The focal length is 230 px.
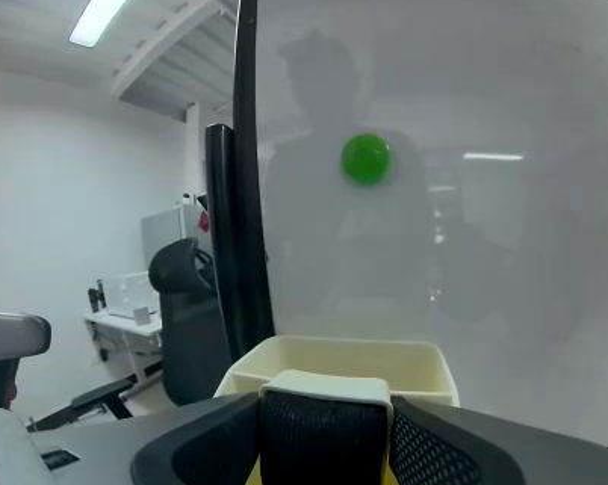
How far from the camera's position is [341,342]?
5.65 inches

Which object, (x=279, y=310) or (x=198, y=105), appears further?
(x=198, y=105)

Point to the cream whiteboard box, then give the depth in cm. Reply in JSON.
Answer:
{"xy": [344, 354], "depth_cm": 14.0}

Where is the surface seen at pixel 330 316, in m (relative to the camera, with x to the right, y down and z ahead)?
(0.018, 0.051, 0.151)

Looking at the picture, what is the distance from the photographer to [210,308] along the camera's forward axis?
0.68 meters

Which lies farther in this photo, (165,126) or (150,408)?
(165,126)

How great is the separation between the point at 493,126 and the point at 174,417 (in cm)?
21.7

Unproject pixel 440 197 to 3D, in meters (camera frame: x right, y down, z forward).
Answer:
(0.080, -0.029, 0.123)

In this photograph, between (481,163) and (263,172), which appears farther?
(263,172)

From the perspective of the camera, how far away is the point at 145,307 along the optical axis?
3.720 feet

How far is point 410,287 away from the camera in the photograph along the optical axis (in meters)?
0.13

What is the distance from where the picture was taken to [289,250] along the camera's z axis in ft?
0.53

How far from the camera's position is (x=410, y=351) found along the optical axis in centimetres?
12.6

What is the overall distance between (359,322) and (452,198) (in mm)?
100

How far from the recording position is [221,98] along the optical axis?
8.777ft

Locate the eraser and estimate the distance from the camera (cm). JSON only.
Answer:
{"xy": [325, 447], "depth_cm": 6.8}

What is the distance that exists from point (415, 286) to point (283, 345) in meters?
0.10

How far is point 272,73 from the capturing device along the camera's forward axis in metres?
0.17

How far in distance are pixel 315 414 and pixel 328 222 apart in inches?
4.37
